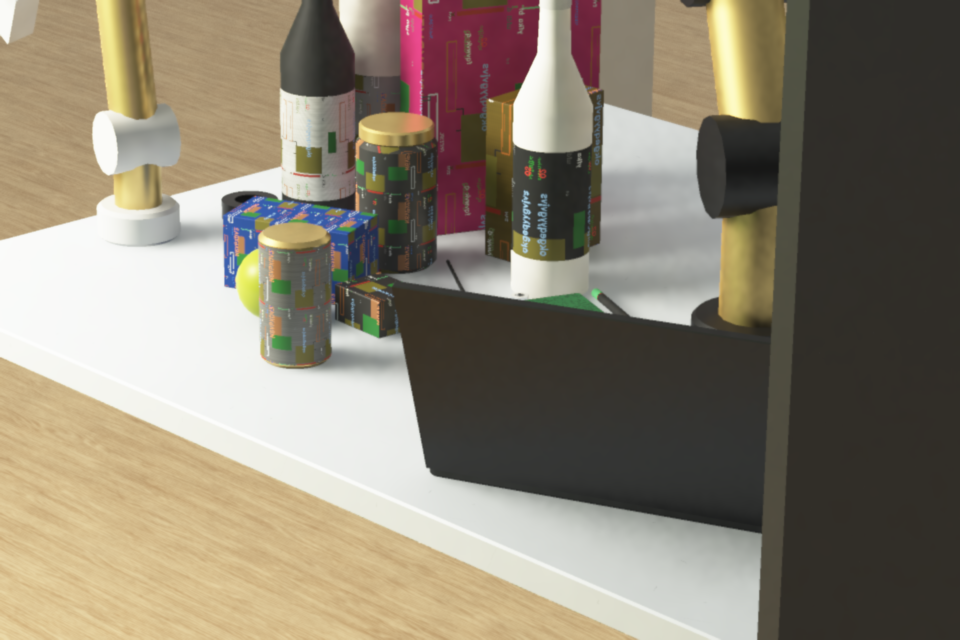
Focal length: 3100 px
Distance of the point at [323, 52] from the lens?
About 10.2 feet.
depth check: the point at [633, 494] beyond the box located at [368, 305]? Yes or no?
No.
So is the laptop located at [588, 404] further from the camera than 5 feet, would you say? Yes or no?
Yes.
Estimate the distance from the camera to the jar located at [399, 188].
About 10.0 feet.
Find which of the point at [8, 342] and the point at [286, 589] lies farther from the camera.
The point at [286, 589].
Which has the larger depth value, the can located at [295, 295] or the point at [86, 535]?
The point at [86, 535].
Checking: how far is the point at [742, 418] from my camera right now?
About 7.9 feet.
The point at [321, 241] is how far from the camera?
About 9.2 feet.
